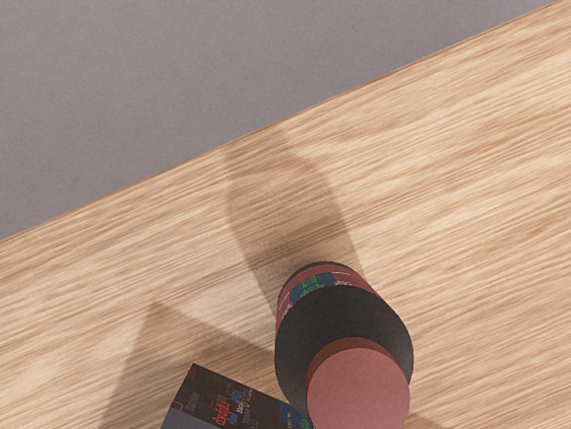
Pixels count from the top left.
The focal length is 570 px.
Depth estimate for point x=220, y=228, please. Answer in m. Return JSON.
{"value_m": 0.29}
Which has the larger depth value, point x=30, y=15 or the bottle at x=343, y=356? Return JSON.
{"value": "point x=30, y=15"}
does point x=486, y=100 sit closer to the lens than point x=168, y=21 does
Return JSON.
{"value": true}
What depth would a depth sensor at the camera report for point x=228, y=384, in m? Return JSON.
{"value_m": 0.29}
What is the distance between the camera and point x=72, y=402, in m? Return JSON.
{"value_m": 0.30}
